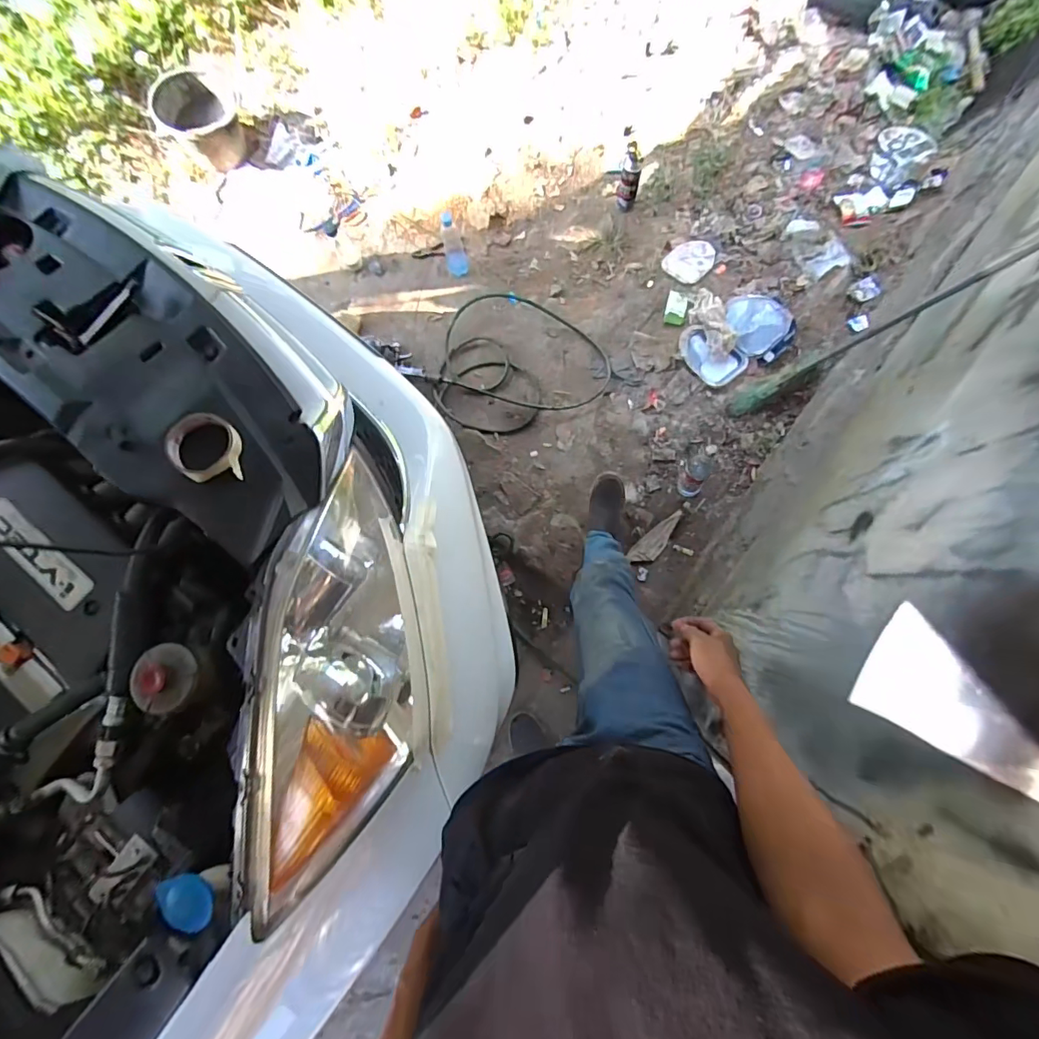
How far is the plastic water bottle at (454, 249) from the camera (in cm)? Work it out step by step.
Endpoints: (447, 211), (460, 278)
True size ≈ 22.8 cm
Size in the image = √((460 - 447)² + (278 - 211)²) = 68 px
Focal length ≈ 480 px
Distance = focal length · true size / size in the image = 480 · 22.8 / 68 = 160.9 cm
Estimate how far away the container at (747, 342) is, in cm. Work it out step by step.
Endpoints: (688, 369), (787, 308)
True size ≈ 38.2 cm
Size in the image = √((787 - 688)² + (369 - 308)²) = 116 px
Distance = focal length · true size / size in the image = 480 · 38.2 / 116 = 158.1 cm
